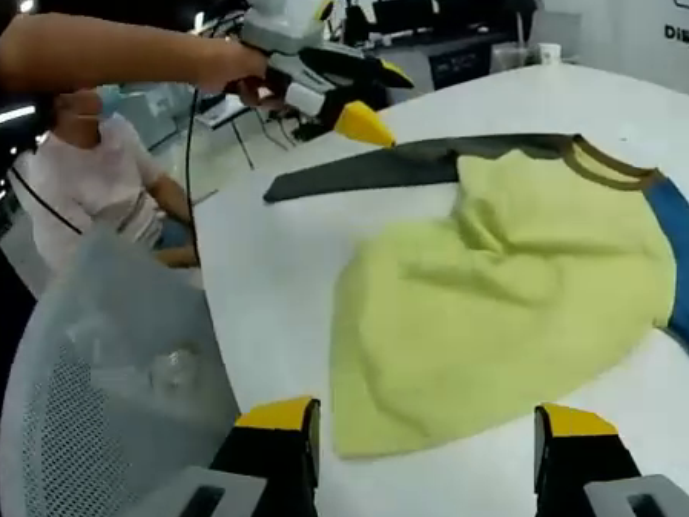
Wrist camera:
the spot at pixel (637, 445) depth: 10.5 centimetres
depth at the spot at pixel (458, 448): 15.6 centimetres
farther of the spot at pixel (430, 28) and the garment at (520, 279): the spot at pixel (430, 28)
sensor-to-spot at pixel (614, 433) distance: 5.8 centimetres
measured distance the garment at (520, 279) to the spot at pixel (637, 445): 15.5 centimetres
